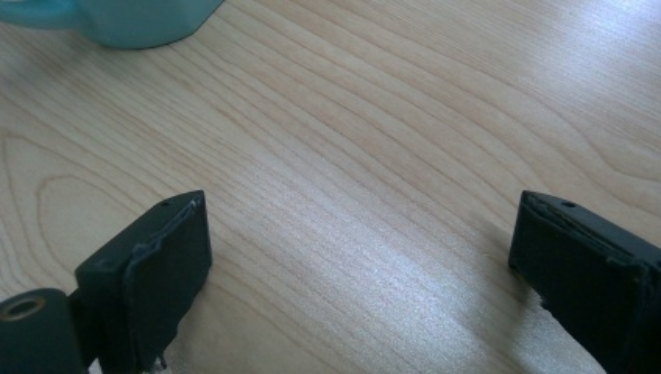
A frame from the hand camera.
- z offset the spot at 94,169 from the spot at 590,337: 0.051 m
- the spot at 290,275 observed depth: 0.099 m
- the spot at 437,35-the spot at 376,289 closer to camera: the spot at 376,289
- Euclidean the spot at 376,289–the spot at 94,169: 0.102 m
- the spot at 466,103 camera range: 0.127 m
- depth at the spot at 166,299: 0.069 m
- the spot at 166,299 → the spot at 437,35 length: 0.141 m
